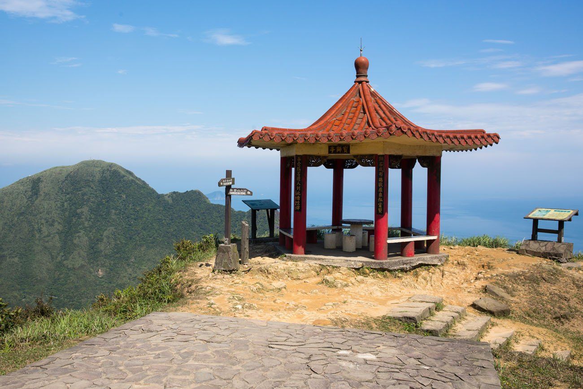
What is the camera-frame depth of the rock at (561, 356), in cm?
759.8
